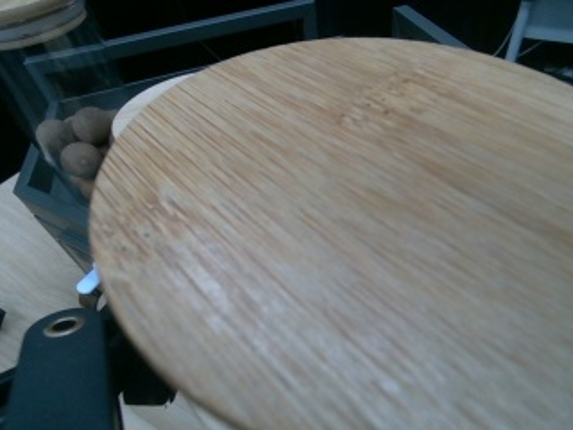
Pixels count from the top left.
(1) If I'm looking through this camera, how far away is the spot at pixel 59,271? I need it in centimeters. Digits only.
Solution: 40.4
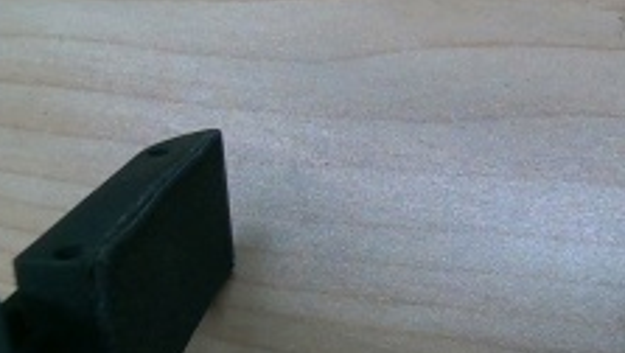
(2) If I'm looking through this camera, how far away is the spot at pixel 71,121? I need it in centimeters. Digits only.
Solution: 12.2
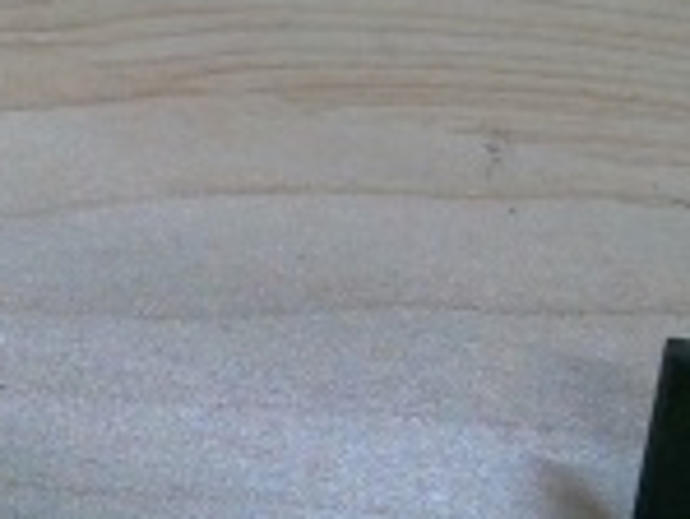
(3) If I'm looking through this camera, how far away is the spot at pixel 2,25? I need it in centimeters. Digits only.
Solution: 13.1
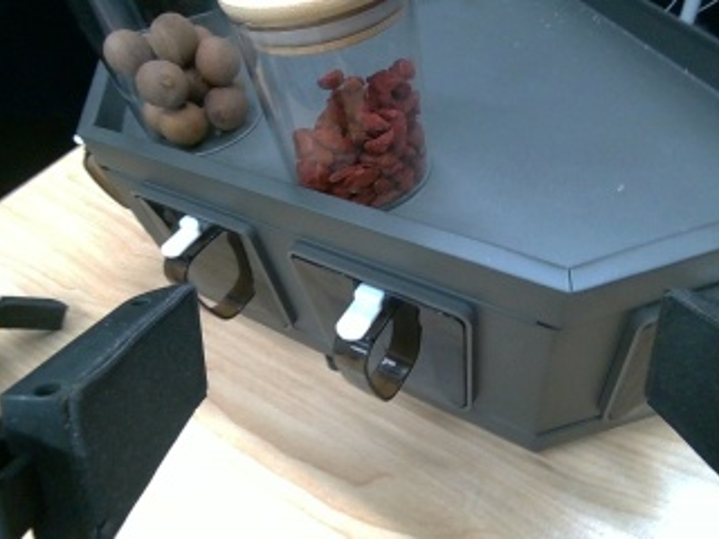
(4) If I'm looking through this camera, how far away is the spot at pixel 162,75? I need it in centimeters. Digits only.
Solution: 23.2
